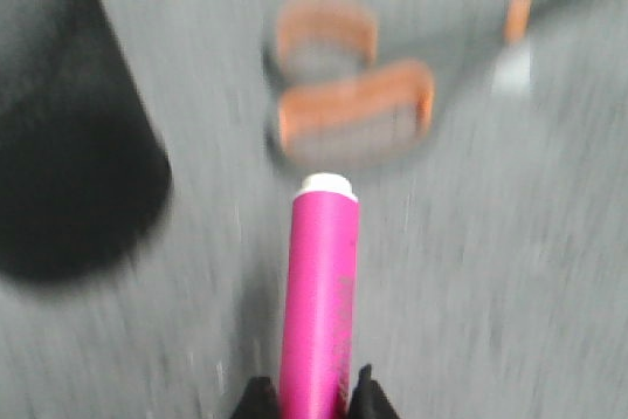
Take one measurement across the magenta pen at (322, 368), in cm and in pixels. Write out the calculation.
Real size ≈ 1.3 cm
Edge pixels: (281, 366), (348, 370)
Size in the image = √((348 − 281)² + (370 − 366)²) = 67 px
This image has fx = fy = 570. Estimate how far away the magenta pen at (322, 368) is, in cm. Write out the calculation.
Distance from the camera = focal length × real size ÷ size in the image = 570 × 1.3 ÷ 67 = 11.1 cm
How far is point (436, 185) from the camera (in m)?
0.240
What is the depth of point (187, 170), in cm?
24.6
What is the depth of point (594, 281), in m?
0.223
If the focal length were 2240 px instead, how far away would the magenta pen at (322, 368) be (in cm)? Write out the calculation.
Distance from the camera = focal length × real size ÷ size in the image = 2240 × 1.3 ÷ 67 = 43.5 cm
